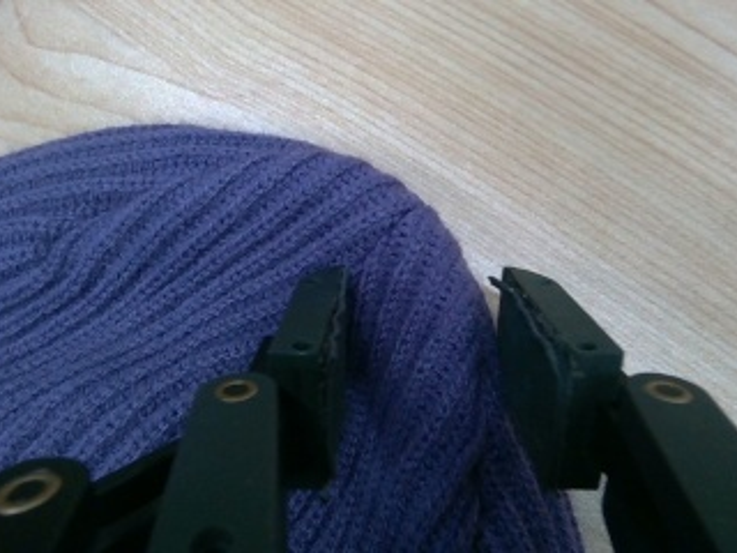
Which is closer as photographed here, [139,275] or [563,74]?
[139,275]

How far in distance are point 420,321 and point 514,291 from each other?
18 mm

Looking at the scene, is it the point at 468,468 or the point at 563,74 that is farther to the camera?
the point at 563,74

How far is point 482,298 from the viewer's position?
0.322 ft

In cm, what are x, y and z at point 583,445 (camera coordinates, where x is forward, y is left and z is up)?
(7.0, -3.1, -2.4)

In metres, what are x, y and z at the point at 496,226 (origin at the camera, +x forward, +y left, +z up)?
(0.121, -0.031, 0.012)

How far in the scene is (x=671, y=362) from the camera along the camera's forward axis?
0.112 meters

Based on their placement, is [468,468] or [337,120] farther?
[337,120]

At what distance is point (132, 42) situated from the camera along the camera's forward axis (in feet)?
0.460

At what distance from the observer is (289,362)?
6.9 centimetres

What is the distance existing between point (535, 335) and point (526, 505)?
33 mm

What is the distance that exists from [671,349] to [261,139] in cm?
10.3

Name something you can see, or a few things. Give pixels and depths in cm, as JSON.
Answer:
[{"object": "beanie", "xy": [183, 346], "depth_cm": 9.6}]

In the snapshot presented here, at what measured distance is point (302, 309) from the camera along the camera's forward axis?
8.1 cm

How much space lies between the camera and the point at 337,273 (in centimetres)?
9.4

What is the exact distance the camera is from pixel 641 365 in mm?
112

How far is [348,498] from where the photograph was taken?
88mm

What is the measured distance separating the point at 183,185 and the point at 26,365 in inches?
1.81
